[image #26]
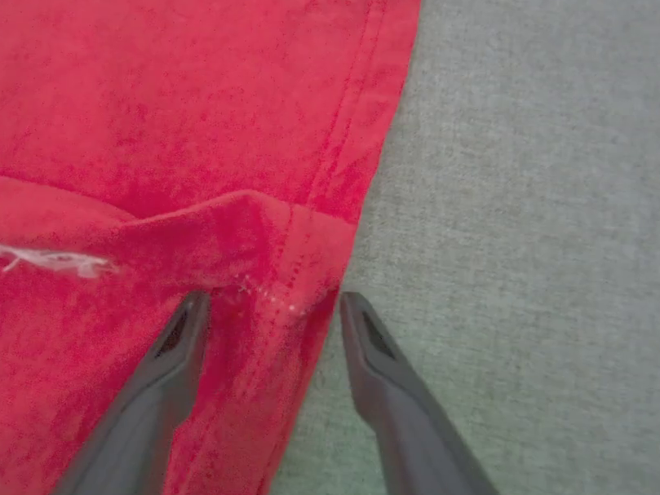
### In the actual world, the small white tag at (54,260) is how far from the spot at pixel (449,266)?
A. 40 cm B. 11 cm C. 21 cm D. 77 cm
B

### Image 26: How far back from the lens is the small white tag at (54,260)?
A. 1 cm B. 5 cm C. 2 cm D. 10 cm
D

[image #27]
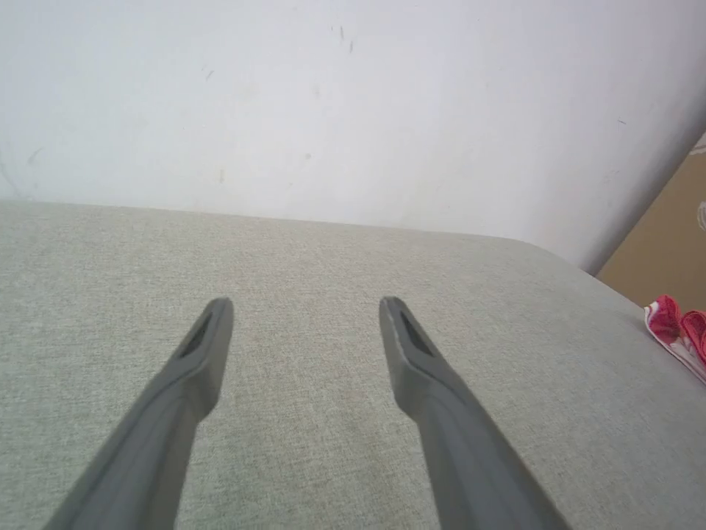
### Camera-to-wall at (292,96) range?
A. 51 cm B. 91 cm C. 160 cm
A

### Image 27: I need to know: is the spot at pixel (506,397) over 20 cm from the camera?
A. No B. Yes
B

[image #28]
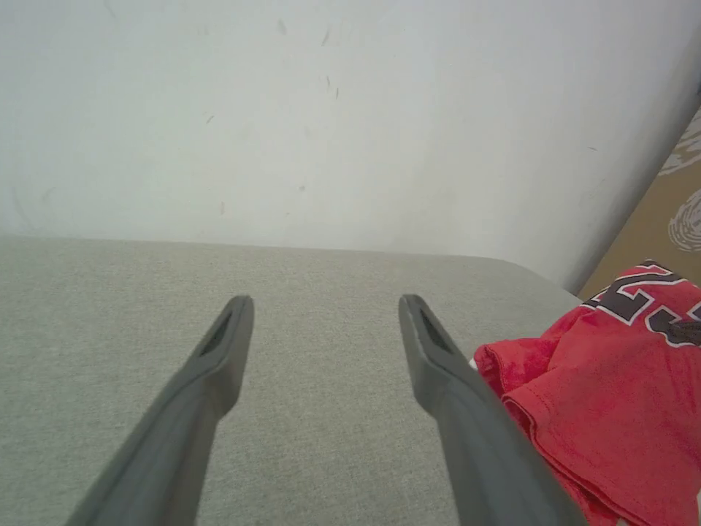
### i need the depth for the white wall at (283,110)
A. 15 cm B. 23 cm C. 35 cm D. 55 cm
D

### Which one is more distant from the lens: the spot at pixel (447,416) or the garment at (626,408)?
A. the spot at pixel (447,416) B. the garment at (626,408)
B

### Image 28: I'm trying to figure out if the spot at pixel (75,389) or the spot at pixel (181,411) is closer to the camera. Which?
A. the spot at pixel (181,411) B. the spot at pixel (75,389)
A

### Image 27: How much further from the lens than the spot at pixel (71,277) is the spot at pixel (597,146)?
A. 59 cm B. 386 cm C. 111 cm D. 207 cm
A

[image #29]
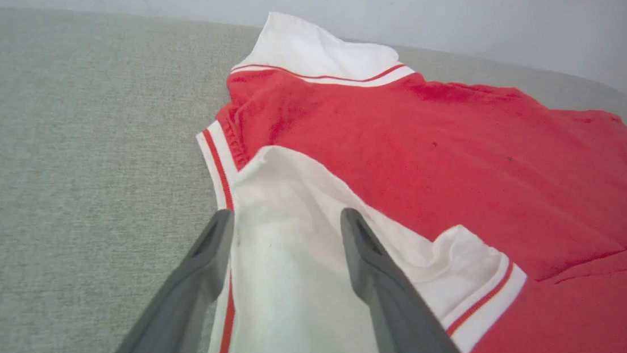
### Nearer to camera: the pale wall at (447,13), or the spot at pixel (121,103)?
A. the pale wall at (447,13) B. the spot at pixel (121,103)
B

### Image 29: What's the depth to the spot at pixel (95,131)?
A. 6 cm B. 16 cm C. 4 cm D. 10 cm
B

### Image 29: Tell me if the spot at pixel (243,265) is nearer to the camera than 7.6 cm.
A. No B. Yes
A

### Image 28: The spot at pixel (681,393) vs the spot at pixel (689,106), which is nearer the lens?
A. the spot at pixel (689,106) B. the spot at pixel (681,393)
B

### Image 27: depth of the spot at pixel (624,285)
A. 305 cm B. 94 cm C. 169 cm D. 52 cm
B

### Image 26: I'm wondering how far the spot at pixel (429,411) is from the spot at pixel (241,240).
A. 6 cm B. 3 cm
A

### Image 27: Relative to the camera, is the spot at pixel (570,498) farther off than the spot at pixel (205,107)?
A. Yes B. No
B

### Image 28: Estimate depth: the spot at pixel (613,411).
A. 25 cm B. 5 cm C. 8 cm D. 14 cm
A

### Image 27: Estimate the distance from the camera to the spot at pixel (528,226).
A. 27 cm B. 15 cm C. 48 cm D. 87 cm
D

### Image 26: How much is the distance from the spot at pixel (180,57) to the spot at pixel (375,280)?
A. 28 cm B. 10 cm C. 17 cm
B

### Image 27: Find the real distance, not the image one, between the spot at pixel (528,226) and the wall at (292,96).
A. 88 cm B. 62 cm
B

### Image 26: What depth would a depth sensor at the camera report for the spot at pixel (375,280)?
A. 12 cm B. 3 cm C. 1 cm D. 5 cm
A

